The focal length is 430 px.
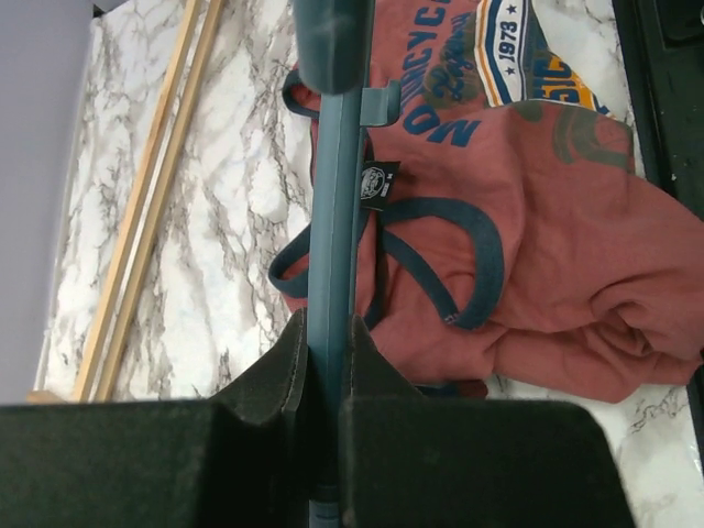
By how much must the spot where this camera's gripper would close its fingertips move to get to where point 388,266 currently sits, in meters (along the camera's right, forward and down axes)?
(0.032, 0.173, -0.021)

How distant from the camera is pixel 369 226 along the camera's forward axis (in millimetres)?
320

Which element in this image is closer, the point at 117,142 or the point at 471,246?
the point at 471,246

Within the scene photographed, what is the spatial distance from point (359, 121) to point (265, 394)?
6.7 centimetres

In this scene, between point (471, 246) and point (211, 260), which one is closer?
point (471, 246)

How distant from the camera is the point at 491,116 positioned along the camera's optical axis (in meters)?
0.277

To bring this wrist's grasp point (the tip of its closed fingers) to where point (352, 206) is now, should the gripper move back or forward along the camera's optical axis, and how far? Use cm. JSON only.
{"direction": "back", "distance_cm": 4.4}

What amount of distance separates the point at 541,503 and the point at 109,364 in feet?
1.851

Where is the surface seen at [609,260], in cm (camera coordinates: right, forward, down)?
(14.3, 24.0, -0.5)

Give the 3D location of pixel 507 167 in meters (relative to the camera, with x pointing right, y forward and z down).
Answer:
(0.092, 0.259, -0.061)

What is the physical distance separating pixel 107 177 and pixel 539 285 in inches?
23.40

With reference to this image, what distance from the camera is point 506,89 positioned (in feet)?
1.023

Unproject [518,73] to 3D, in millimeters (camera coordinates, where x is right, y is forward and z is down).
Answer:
(122, 317, -146)

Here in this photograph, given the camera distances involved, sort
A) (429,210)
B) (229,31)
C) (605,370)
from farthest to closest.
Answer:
(229,31), (429,210), (605,370)

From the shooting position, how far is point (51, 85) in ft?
2.182

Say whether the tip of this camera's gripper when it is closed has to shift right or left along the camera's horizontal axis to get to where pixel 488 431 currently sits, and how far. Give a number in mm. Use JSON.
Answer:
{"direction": "right", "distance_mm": 16}

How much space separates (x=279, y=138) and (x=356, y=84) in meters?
0.386

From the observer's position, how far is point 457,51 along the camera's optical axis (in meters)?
0.313

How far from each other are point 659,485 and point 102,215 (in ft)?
2.175

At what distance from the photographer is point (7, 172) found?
1.978 ft

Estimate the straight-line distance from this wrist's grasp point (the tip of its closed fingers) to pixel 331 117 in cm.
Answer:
7.2

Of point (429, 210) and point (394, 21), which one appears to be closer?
point (429, 210)

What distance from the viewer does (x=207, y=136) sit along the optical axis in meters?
0.519

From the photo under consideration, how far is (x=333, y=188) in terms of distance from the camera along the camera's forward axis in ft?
0.338

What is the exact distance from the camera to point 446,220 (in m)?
0.304

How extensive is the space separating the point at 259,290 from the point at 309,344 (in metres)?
0.339

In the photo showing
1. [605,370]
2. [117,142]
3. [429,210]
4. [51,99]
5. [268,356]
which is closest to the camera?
[268,356]
